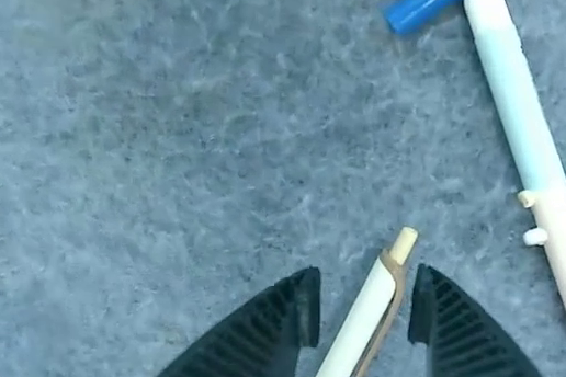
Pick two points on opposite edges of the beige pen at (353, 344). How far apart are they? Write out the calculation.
Physical span ≈ 1.5 cm
Edge pixels: (336, 335), (374, 355)
Span in pixels = √((374 - 336)² + (355 - 335)²) = 43 px
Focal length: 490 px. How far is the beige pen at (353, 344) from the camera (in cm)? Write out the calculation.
Distance from the camera = focal length · physical span / span in pixels = 490 · 1.5 / 43 = 17.1 cm
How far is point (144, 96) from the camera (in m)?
0.18
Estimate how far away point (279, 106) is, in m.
0.17
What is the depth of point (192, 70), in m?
0.17
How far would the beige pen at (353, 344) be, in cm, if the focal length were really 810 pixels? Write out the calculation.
Distance from the camera = focal length · physical span / span in pixels = 810 · 1.5 / 43 = 28.3 cm
